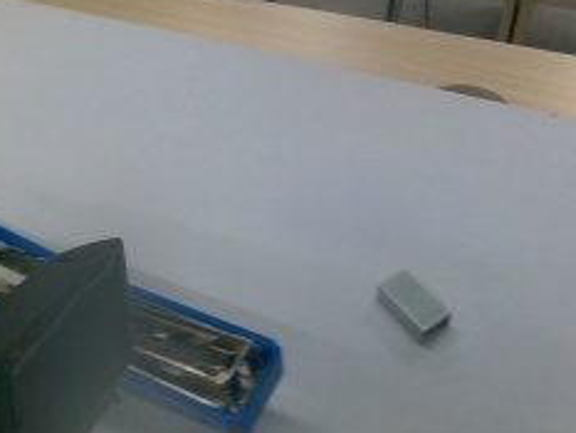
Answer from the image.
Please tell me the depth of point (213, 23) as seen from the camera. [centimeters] That's 40.3 cm.
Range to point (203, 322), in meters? Roughly 0.144 m.
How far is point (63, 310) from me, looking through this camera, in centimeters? 7.2 cm or so.
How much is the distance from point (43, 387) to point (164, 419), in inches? Close to 4.2 in.
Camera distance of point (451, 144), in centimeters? 24.7 cm, roughly.
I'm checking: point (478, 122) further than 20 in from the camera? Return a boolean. False
